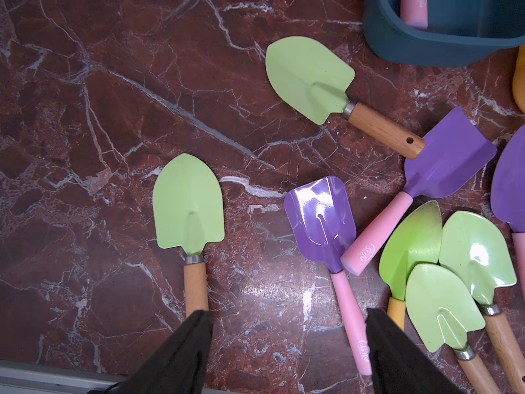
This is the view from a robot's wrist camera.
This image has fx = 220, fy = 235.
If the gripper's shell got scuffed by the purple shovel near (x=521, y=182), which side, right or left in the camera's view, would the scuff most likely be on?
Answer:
right
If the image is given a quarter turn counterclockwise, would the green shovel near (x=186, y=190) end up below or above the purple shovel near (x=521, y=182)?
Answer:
below
